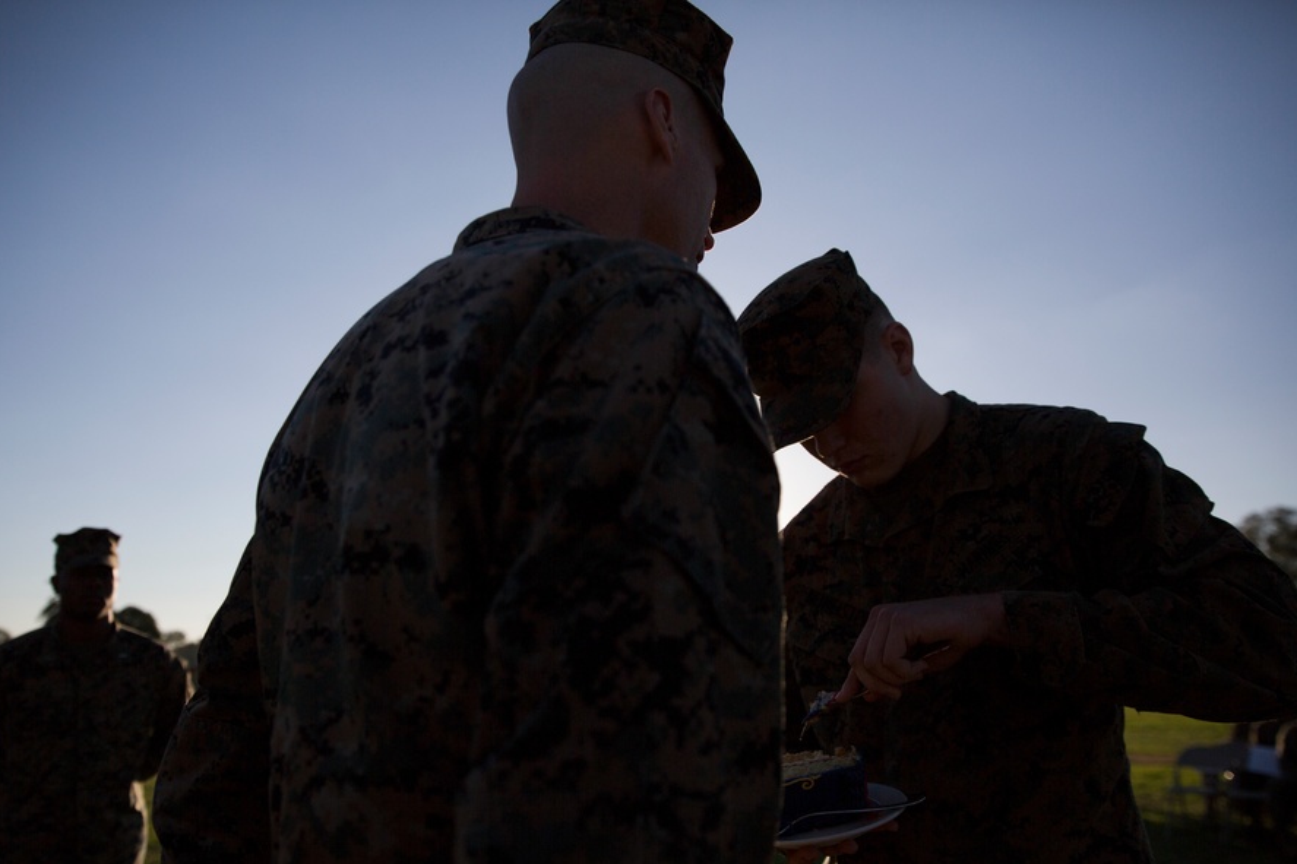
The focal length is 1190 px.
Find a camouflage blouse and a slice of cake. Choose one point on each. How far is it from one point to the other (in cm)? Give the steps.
Camouflage blouse: at (54, 750), depth ≈ 283.4 cm
Slice of cake: at (822, 790), depth ≈ 106.2 cm
Offset in the image plane ≈ 158.3 cm
Depth offset = 283.4 - 106.2 = 177.2 cm
Total distance = √(offset in the image plane² + depth offset²) = √(158.3² + 177.2²) = 237.6 cm
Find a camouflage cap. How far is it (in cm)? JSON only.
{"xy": [807, 344], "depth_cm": 130.6}
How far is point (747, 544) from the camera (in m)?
0.68
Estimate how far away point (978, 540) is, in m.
1.26
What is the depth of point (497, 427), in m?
0.69
